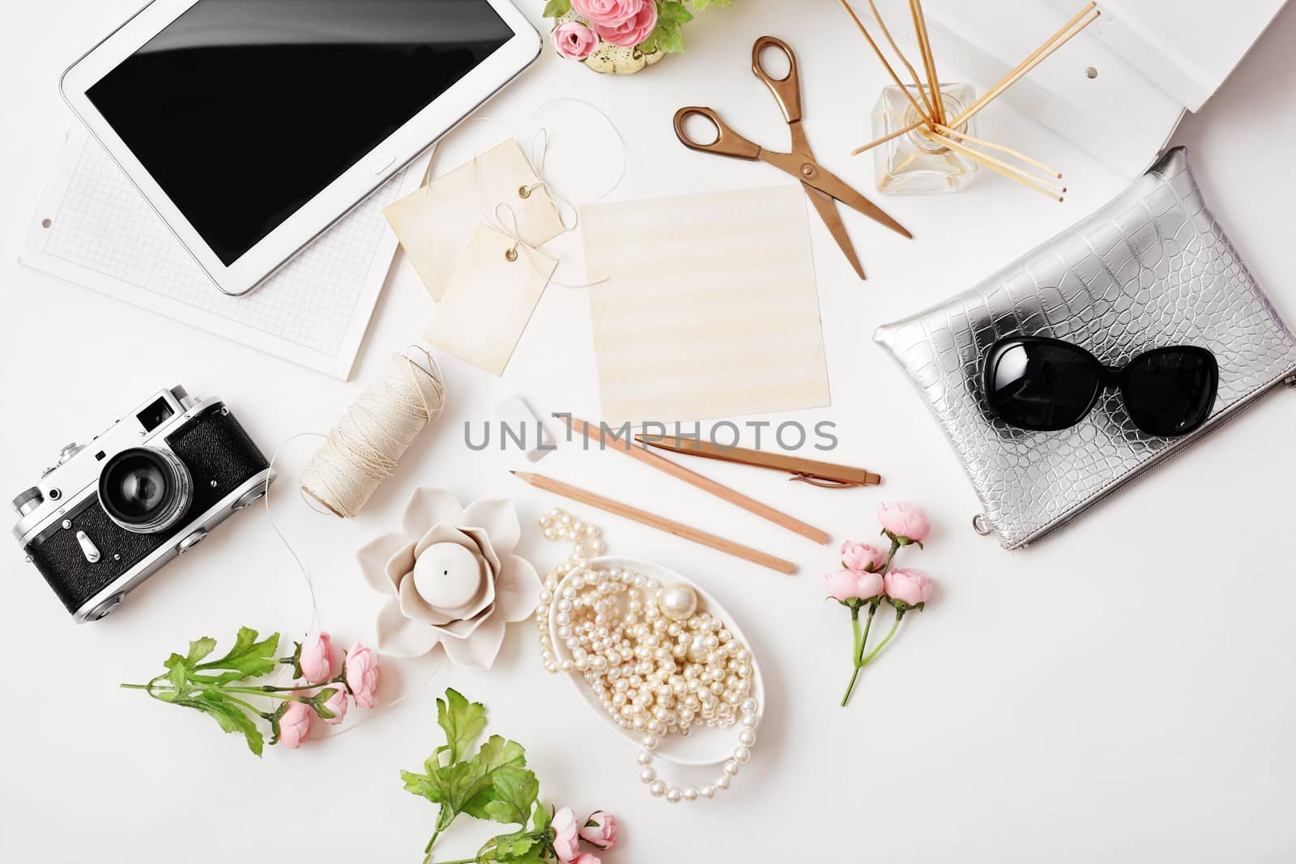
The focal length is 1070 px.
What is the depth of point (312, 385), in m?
0.651
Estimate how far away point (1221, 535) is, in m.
0.636
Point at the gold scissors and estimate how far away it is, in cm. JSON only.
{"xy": [795, 158], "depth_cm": 64.1}
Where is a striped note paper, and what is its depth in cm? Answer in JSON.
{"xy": [704, 306], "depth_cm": 64.4}
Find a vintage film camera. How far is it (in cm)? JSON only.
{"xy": [138, 499], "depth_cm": 61.5}
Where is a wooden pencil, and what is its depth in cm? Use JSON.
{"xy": [654, 521], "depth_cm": 63.4}
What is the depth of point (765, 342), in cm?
64.1
